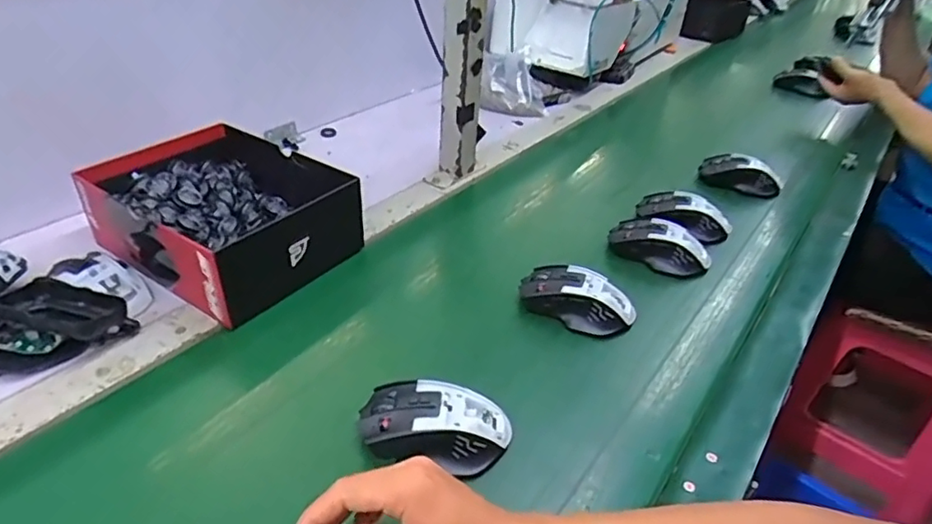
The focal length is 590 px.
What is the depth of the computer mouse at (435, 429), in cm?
45.4
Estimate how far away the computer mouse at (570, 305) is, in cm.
59.4
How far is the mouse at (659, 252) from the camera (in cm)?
68.6
